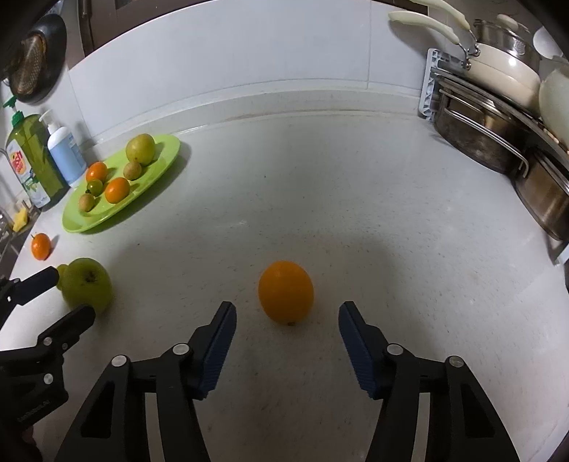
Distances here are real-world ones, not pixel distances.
1. need distance the point at <168, 257> to the point at <271, 334>
About 11.1 cm
2. need distance the point at <250, 315> to the point at <188, 233>
About 9.8 cm
3. need distance the point at <217, 261> to the point at <432, 340>
About 16.8 cm
4. What's the camera depth reading for the point at <326, 62>?
About 31.7 cm
